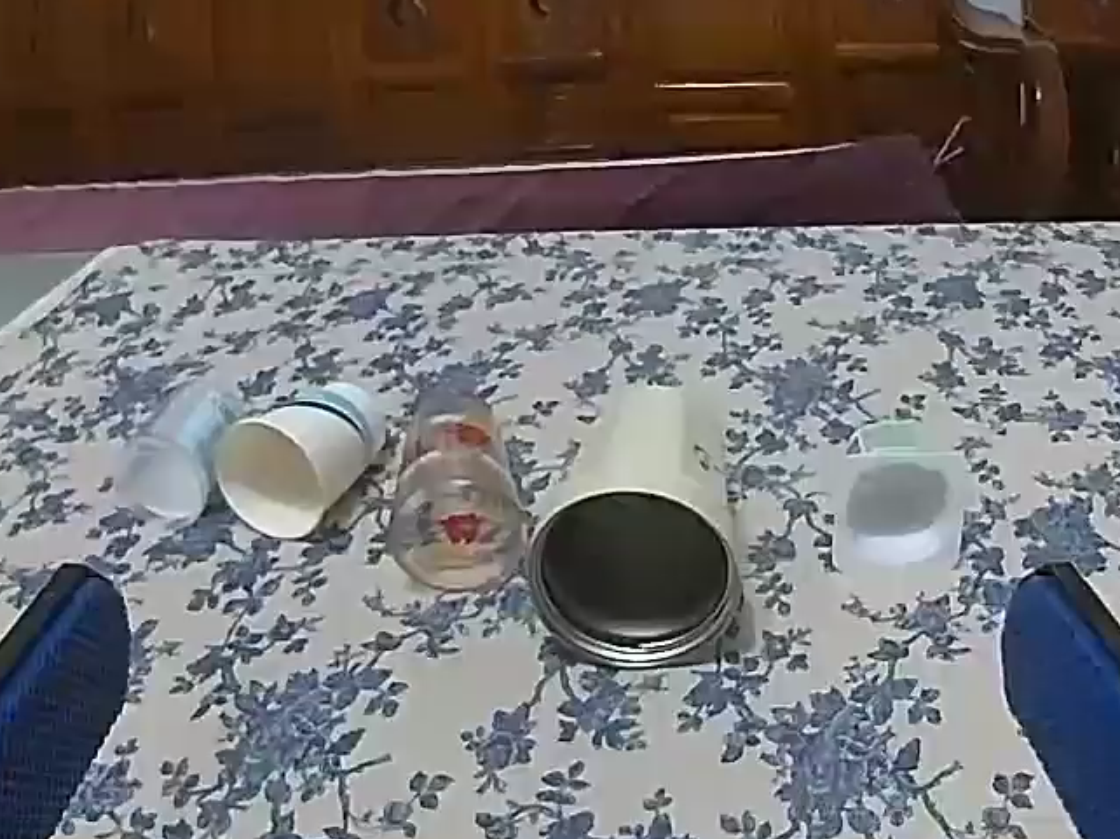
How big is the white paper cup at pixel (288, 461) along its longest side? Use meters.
About 0.098 meters.
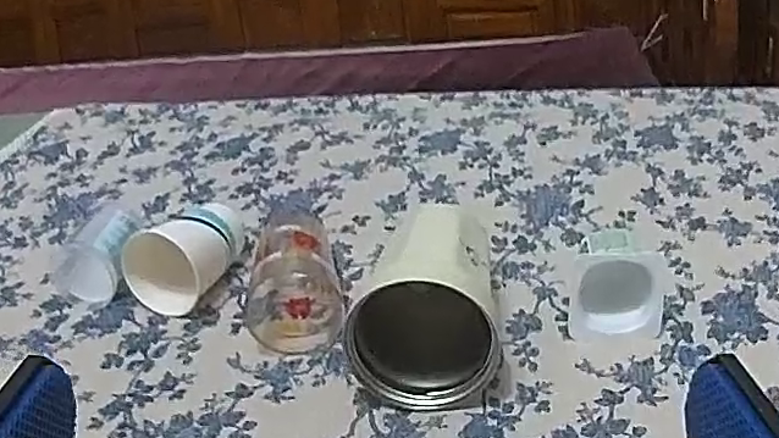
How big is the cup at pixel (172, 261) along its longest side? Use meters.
About 0.099 meters.
